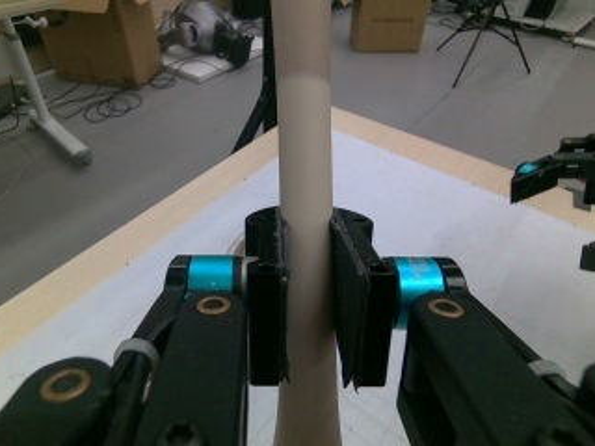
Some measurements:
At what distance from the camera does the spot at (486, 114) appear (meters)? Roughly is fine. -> 2.11
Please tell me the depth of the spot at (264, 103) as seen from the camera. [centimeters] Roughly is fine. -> 143
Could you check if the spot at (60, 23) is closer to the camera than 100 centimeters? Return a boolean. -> false
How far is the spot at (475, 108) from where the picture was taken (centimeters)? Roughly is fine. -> 215
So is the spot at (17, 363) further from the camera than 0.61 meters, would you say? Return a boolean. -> false
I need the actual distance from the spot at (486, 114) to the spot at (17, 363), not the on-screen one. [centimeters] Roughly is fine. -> 224
